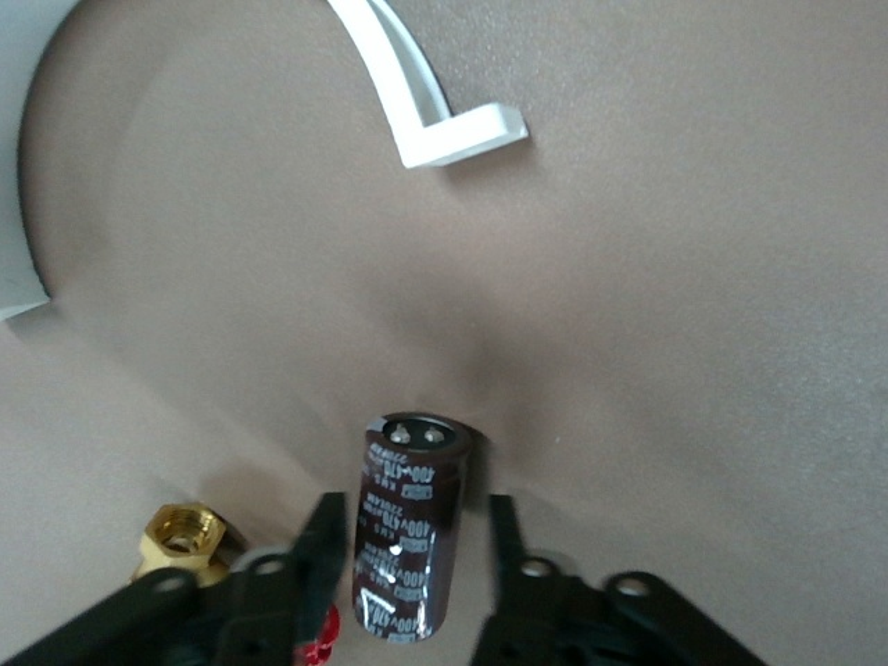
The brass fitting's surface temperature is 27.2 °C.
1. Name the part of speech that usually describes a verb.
An adverb.
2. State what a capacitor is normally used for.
Storing electrical charge.
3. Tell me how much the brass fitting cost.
Can't tell from the photo.
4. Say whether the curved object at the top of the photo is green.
No, it is white.
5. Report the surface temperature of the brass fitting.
The brass fitting's surface temperature is 27.2 °C.
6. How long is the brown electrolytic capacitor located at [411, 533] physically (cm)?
6.6
